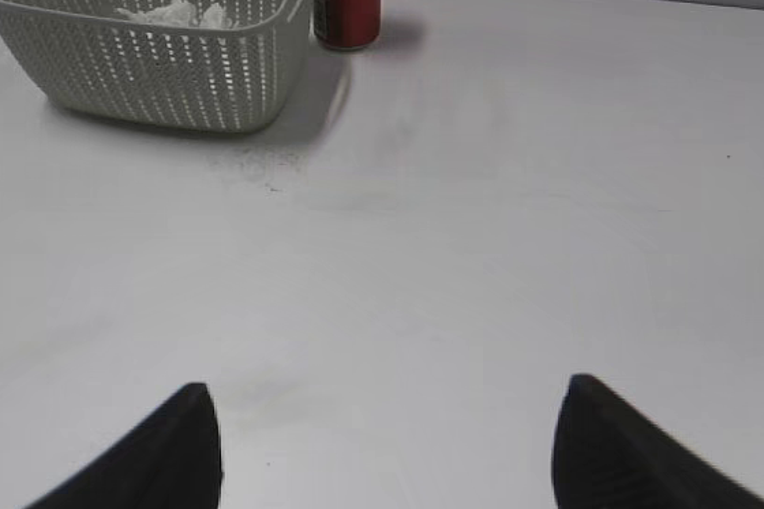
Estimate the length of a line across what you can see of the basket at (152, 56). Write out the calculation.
Physical span ≈ 18.2 cm
Opposite edges: (19, 62), (302, 62)
Span in pixels = 302 - 19 = 283 px
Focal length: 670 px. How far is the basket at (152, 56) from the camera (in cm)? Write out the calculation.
Depth = focal length * physical span / span in pixels = 670 * 18.2 / 283 = 43.1 cm
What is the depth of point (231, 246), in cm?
40.6
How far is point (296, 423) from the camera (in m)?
0.338
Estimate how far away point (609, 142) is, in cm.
45.4
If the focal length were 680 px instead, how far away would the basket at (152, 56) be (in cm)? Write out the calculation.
Depth = focal length * physical span / span in pixels = 680 * 18.2 / 283 = 43.7 cm
